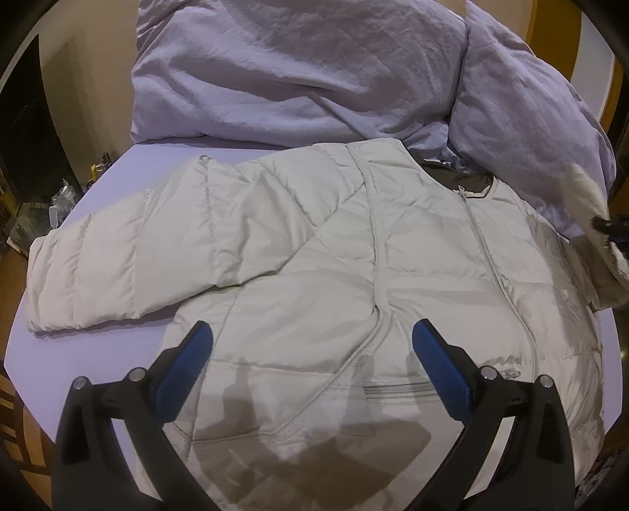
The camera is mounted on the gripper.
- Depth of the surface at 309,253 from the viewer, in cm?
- 20.7 cm.
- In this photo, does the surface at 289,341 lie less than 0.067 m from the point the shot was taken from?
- No.
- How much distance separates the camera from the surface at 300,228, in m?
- 0.223 m.
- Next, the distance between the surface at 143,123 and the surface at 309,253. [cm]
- 44.5 cm.
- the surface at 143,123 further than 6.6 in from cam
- Yes.
